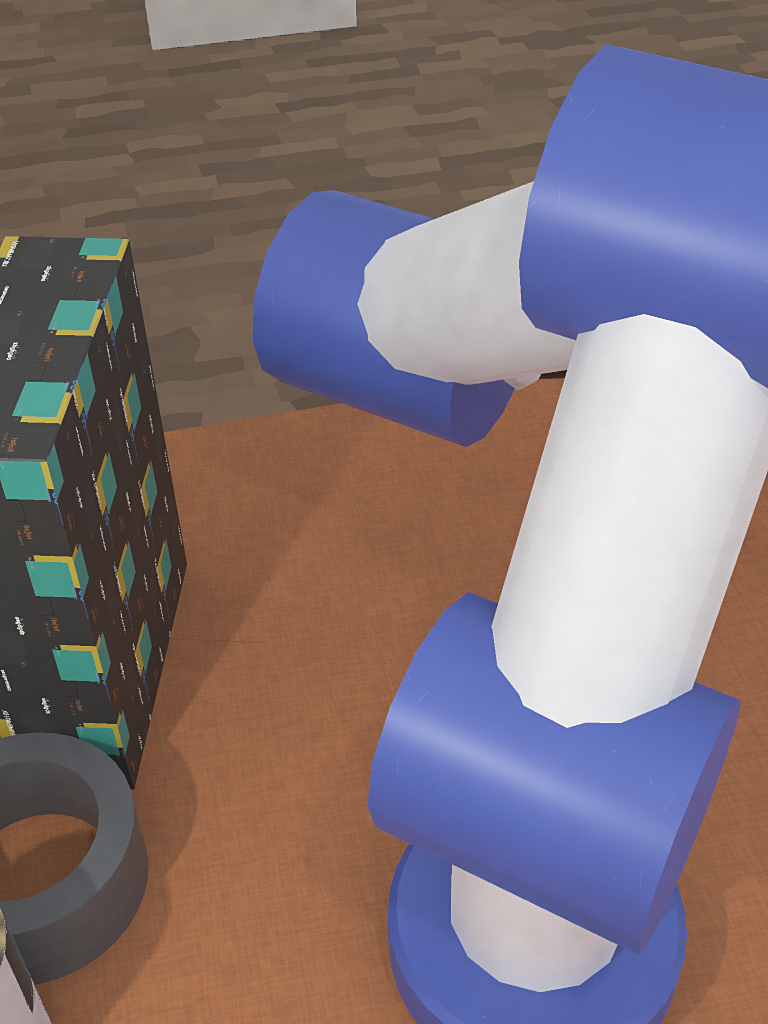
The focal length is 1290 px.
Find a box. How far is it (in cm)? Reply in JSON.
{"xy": [82, 499], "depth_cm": 56.7}
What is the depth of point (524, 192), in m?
0.52
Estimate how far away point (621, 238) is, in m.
0.42
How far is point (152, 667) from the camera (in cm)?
71.0
